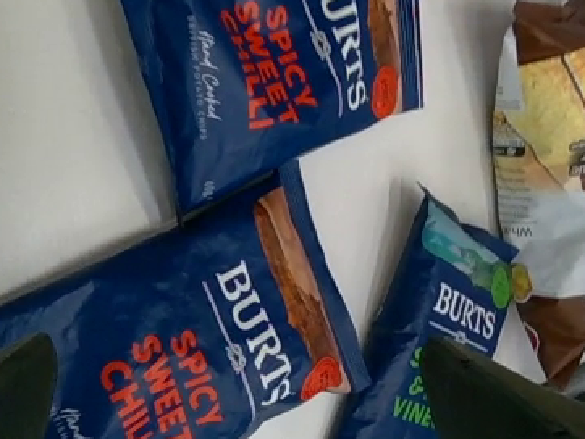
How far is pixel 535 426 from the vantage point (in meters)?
0.09

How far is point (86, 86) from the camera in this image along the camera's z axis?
0.27 metres

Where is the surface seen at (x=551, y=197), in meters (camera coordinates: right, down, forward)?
(0.184, -0.015, 0.463)

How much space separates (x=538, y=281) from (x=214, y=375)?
301mm

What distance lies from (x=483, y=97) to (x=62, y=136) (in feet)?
1.09

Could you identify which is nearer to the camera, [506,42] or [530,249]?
[506,42]

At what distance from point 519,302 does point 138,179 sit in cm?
33.9

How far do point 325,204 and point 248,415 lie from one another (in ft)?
0.44

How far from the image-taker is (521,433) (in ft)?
0.32

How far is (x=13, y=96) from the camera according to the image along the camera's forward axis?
24.8 cm

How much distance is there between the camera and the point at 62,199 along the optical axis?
0.26 meters

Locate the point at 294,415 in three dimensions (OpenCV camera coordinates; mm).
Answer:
(1, 115, 362)

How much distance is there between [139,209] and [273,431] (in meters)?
0.15

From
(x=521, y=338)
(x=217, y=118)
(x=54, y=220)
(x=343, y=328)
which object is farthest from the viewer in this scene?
(x=521, y=338)

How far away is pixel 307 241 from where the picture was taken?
341 millimetres

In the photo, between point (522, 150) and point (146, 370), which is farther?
point (522, 150)

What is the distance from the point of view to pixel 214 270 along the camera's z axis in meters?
0.29

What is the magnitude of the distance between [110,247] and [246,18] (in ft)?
0.41

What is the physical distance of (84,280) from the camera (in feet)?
0.85

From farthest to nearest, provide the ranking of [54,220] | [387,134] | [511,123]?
[511,123] > [387,134] > [54,220]

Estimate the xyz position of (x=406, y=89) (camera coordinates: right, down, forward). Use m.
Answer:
(0.068, -0.078, 0.395)

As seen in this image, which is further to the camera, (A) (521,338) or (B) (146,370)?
(A) (521,338)

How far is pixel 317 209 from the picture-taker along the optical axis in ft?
1.21
